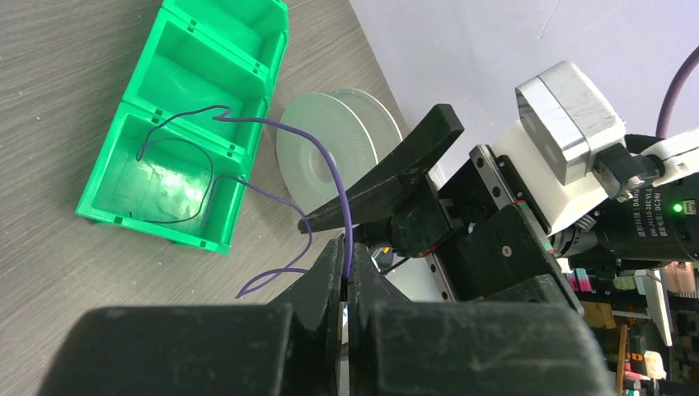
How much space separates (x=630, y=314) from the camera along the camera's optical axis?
308.3cm

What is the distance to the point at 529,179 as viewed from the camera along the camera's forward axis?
7.23 inches

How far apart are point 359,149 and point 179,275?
0.931ft

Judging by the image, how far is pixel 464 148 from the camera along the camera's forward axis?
84.6 cm

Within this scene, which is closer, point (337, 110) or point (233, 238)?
point (337, 110)

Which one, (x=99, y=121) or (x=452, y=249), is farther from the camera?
(x=99, y=121)

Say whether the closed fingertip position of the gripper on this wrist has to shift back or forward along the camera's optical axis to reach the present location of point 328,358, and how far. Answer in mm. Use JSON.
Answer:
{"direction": "back", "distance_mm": 93}

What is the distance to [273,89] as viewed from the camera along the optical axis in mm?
537

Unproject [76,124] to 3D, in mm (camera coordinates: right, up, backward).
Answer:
(-305, 85, -393)

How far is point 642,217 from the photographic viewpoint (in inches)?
7.54

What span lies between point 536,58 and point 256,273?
2.036 feet

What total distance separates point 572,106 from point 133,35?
497mm

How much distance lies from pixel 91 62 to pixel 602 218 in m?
0.519

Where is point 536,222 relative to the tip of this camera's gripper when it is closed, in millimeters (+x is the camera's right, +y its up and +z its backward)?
(96, 7, -28)

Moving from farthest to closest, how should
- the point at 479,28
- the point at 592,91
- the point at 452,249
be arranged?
the point at 479,28
the point at 452,249
the point at 592,91

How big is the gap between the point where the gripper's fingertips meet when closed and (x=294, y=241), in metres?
0.453

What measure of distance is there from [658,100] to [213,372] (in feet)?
2.628

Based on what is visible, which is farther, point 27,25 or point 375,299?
point 27,25

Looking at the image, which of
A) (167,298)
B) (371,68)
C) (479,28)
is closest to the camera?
(167,298)

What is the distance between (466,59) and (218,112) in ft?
1.635

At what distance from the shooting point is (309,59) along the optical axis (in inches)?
25.41

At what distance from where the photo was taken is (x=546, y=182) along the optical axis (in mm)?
175

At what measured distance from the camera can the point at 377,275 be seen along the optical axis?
9.8cm

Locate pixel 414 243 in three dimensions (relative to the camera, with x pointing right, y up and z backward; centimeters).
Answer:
(4.6, -3.1, -25.0)

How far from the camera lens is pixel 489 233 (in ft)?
0.637

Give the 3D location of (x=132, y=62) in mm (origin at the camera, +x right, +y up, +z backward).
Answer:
(-269, 171, -438)

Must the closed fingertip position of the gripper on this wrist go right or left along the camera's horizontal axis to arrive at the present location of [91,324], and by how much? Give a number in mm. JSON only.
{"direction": "left", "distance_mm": 21}
